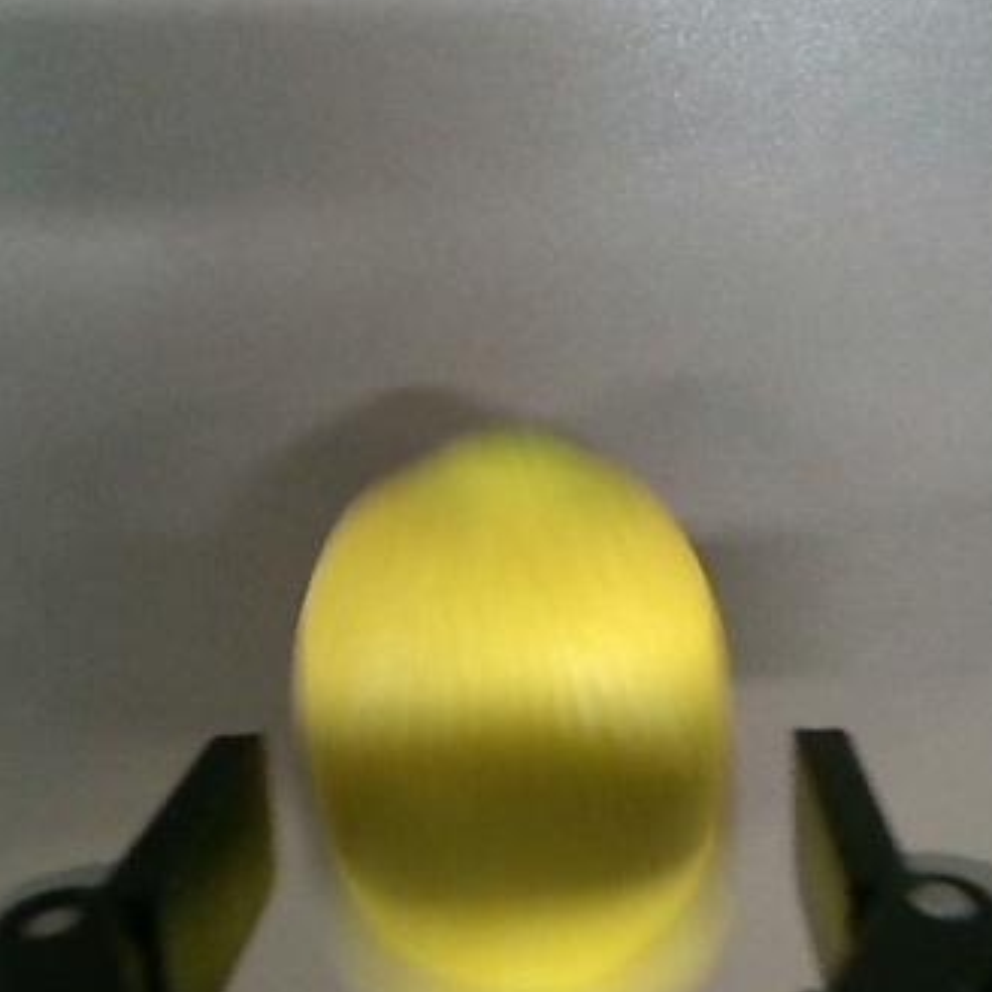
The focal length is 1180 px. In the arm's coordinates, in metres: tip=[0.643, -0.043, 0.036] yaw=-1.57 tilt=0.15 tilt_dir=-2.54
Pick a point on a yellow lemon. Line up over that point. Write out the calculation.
Yellow lemon: pixel (512, 669)
Where the gripper would land: (532, 769)
Gap right in the image ≈ -0.003 m
Gap up in the image ≈ 0.017 m
Image right, in the arm's axes = (cos(yaw), sin(yaw)) = (cos(-1.57), sin(-1.57)) = (0.001, -1.000)
Image up, in the arm's axes = (-sin(yaw), cos(yaw)) = (1.000, 0.001)
Move = gap right * image right + gap up * image up = -0.003 * (0.001, -1.000) + 0.017 * (1.000, 0.001) = (0.017, 0.003) m
Target = tip + move = (0.643, -0.043) + (0.017, 0.003) = (0.660, -0.040) m
Length of the move = sqrt(0.017^2 + 0.003^2) = 0.017 m
Lined up already (within 0.02 m)? 0.017 < 0.02, so yes
